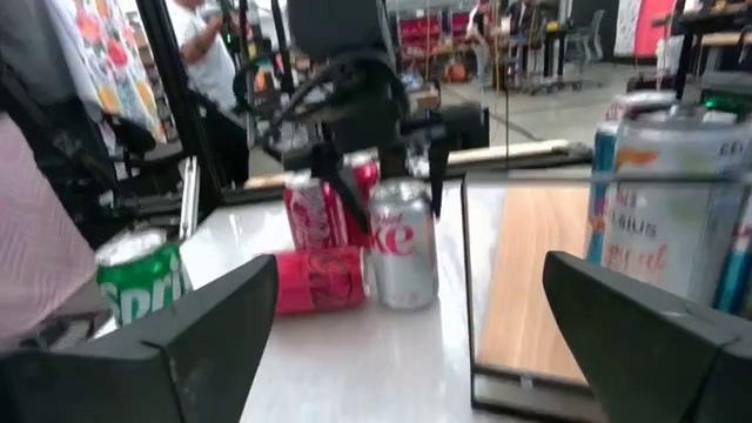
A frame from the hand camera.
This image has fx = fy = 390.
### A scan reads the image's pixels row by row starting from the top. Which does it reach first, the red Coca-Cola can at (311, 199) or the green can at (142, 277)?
The red Coca-Cola can.

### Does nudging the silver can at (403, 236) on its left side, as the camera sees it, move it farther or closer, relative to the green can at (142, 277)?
Farther.

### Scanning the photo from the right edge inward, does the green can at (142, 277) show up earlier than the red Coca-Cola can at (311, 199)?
No.

